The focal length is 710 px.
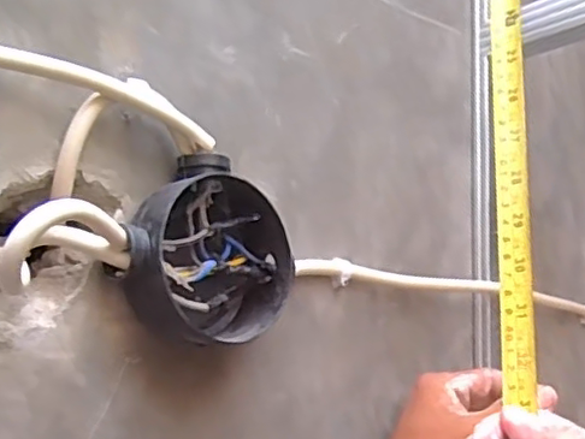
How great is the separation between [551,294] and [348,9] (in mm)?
323

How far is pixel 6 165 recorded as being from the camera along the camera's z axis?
0.31 meters

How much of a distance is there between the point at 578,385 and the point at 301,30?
0.43 m

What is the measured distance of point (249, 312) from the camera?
1.260ft

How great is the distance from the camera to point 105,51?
1.160 ft

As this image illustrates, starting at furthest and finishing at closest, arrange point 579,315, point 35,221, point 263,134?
point 579,315, point 263,134, point 35,221

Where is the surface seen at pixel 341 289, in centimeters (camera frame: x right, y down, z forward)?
(3.0, 4.5, 45.9)

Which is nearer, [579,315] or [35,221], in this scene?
[35,221]

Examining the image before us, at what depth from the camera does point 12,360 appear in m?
0.30

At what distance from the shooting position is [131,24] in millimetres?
368

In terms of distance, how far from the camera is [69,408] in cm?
31.3

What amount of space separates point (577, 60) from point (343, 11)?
33.1 cm

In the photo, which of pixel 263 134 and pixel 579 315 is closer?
pixel 263 134

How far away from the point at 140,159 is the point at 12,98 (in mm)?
70

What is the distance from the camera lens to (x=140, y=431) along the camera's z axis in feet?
1.11

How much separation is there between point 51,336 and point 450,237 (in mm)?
333

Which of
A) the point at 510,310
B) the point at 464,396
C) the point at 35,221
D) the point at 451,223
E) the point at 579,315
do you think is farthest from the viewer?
the point at 579,315

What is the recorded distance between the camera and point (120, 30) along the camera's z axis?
1.189 feet

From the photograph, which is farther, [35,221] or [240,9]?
[240,9]

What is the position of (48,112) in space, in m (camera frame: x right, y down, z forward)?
(-0.112, -0.049, 0.326)

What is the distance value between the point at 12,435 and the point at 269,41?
269mm

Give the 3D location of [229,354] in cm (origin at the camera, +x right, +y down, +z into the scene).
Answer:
(-3.5, 7.4, 38.6)

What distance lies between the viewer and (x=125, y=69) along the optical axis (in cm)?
36.0
